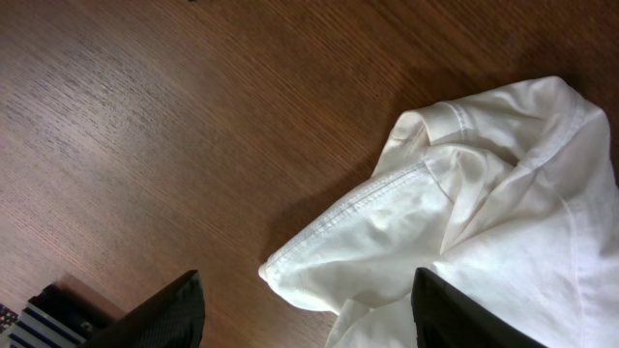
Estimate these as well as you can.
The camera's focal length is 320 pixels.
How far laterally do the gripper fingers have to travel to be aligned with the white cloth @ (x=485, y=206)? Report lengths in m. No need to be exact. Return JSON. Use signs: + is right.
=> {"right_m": 0.10}
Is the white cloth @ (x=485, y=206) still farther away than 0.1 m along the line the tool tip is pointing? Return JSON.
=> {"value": false}
